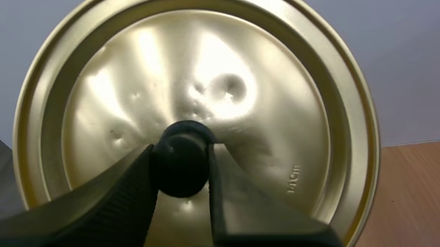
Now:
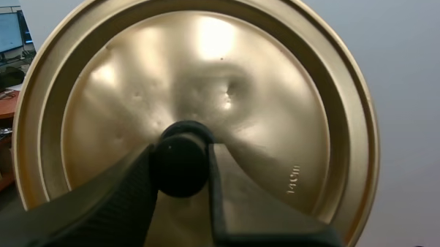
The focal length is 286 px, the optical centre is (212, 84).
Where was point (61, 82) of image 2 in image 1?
moved
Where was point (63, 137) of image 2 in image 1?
moved
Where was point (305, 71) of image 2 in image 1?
moved
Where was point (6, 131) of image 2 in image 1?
out of view
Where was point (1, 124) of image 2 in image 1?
out of view
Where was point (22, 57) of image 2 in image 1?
out of view
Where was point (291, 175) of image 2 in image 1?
moved
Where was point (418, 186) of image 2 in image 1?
[394, 64]
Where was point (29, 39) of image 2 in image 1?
out of view
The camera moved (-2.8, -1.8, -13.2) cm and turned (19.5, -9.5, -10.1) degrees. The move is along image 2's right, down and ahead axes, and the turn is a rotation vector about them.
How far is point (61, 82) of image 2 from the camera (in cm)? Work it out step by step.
In image 1: it moved, so can't triangulate
Depth by eye ~ 14.7 cm
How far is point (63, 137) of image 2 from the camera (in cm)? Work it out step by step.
In image 1: it moved, so can't triangulate
Depth by eye ~ 15.0 cm
